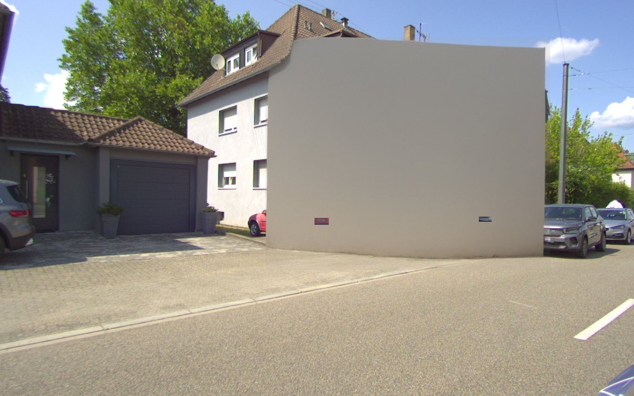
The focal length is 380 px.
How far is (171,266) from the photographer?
26.3ft

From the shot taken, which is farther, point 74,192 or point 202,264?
point 74,192

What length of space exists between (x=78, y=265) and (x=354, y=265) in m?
5.91

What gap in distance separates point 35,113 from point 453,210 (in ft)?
71.1

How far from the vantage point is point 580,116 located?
30.0m

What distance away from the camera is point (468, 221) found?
25.6 metres

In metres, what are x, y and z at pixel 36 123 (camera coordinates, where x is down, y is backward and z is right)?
(-2.28, -11.94, -8.91)

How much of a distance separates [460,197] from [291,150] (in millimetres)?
14000

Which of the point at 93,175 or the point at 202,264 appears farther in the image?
the point at 93,175

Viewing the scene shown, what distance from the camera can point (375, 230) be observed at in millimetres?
17031

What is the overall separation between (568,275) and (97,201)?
1300 cm

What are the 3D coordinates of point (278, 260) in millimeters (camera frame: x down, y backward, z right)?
(1456, -9314, -942)

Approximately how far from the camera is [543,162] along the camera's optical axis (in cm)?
3062

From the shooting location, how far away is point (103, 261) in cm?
808

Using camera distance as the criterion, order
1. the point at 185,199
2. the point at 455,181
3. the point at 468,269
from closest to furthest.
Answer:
the point at 468,269, the point at 185,199, the point at 455,181

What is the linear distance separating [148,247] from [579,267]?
10931 mm

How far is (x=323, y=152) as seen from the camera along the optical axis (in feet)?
55.5

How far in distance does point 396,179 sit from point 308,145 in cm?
625

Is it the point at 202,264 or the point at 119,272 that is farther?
the point at 202,264

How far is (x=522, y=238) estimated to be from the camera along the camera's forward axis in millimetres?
12422

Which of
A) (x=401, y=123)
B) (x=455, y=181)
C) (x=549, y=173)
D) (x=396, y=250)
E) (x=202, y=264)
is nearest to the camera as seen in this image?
(x=202, y=264)

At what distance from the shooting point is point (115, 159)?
40.0 ft

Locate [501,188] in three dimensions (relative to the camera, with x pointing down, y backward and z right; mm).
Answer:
(-664, -28934, 13653)
